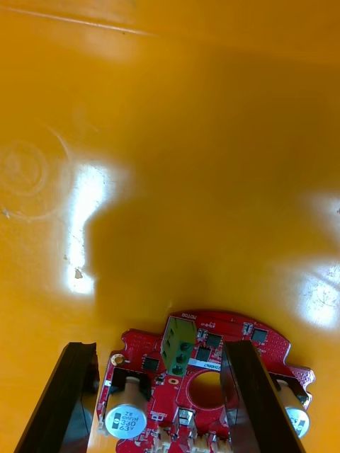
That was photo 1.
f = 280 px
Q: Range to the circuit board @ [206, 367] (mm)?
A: 117 millimeters
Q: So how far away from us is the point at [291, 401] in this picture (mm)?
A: 106 millimeters
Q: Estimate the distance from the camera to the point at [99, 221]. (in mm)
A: 103 millimeters
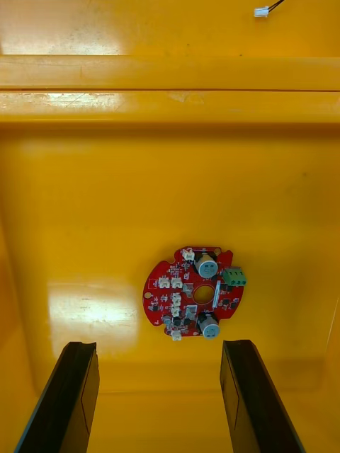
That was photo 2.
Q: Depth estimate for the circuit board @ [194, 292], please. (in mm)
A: 242 millimeters
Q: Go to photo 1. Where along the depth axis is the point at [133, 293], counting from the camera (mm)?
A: 113 millimeters
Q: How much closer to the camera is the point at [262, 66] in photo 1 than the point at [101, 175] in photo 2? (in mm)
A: 132 millimeters
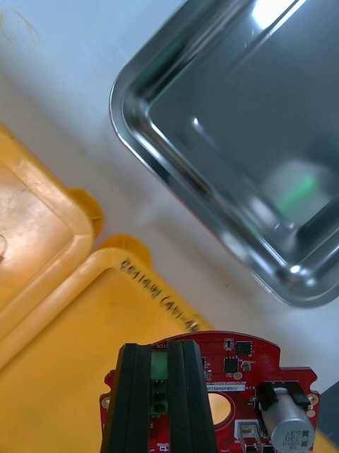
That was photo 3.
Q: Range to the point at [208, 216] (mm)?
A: 243 millimeters
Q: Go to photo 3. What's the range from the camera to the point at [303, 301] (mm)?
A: 247 millimeters
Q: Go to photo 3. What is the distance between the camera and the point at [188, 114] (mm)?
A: 236 millimeters
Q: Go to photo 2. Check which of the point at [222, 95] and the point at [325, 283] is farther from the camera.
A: The point at [325, 283]
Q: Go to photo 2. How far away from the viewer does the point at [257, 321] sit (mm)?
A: 266 millimeters
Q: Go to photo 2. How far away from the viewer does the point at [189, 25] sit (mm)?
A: 187 millimeters
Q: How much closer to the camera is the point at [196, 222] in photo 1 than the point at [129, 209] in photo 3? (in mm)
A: 152 millimeters
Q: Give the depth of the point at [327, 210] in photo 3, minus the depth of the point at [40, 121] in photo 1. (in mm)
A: 161 millimeters
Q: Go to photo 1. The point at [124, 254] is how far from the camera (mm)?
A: 107 millimeters
